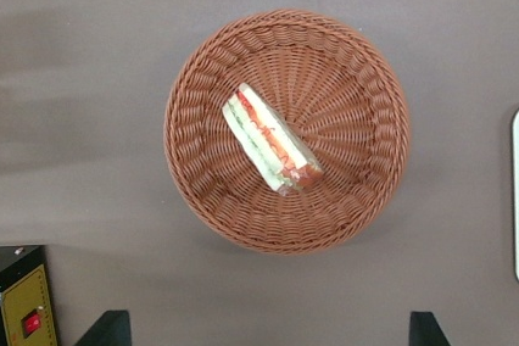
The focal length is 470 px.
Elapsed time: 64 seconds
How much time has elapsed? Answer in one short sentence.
64 seconds have elapsed.
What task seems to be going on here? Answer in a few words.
Moving food with a basket
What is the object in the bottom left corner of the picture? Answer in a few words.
Black and yellow box with red switch
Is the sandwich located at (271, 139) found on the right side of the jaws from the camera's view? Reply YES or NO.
NO
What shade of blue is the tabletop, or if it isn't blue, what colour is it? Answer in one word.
Grey
